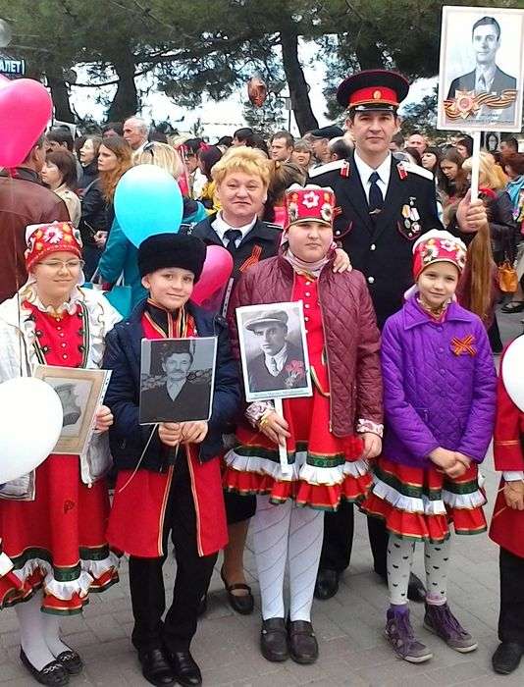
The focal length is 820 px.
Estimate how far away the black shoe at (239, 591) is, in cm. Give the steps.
Edges: (222, 568), (236, 612)
True span across the line of sight ≈ 21.4 cm
Span in pixels = √((236 − 222)² + (612 − 568)²) = 46 px
Depth = focal length × true span ÷ span in pixels = 820 × 21.4 ÷ 46 = 381.5 cm
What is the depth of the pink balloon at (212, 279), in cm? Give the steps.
Edges: (223, 247), (203, 306)
True span across the line of sight ≈ 25.7 cm
Span in pixels = √((223 − 203)² + (306 − 247)²) = 62 px
Depth = focal length × true span ÷ span in pixels = 820 × 25.7 ÷ 62 = 339.9 cm
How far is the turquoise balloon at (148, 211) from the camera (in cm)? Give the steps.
Edges: (138, 165), (138, 248)
True span across the line of sight ≈ 36.1 cm
Span in pixels = 248 − 165 = 83 px
Depth = focal length × true span ÷ span in pixels = 820 × 36.1 ÷ 83 = 356.7 cm
